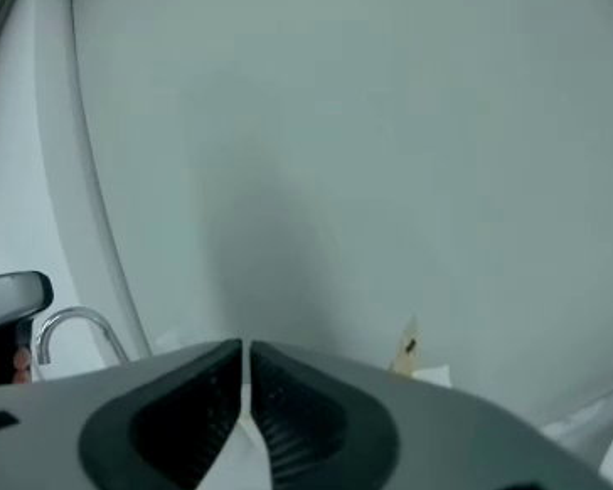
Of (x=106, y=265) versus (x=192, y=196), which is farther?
(x=106, y=265)

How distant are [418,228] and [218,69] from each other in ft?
1.738

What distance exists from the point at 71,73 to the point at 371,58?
1062 millimetres

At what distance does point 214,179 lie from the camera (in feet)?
1.711

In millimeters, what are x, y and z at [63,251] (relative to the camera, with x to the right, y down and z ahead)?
(-677, 37, 520)

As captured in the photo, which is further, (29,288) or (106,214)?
(106,214)

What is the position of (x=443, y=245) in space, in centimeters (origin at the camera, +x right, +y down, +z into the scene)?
(24.0, 0.3, 43.7)

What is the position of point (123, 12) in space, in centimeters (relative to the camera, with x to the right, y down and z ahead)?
(-56.2, -76.6, 49.2)

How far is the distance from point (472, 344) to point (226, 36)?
2.679 feet

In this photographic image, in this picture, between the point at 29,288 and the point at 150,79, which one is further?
the point at 150,79

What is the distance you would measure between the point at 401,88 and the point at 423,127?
78 mm

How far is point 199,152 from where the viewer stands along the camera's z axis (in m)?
0.519

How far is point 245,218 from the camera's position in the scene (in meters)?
0.520

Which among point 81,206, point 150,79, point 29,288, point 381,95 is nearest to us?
point 29,288

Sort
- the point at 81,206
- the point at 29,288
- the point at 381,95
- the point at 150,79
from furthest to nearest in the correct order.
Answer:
the point at 81,206
the point at 150,79
the point at 381,95
the point at 29,288

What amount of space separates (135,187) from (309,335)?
0.596 m

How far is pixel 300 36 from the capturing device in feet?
1.361

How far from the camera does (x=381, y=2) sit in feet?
1.200

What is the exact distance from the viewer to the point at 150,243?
61.0 cm

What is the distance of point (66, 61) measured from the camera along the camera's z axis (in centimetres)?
55.3

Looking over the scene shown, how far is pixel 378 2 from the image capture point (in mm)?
367

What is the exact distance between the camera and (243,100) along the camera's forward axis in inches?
18.53

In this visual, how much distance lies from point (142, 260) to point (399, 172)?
684 millimetres
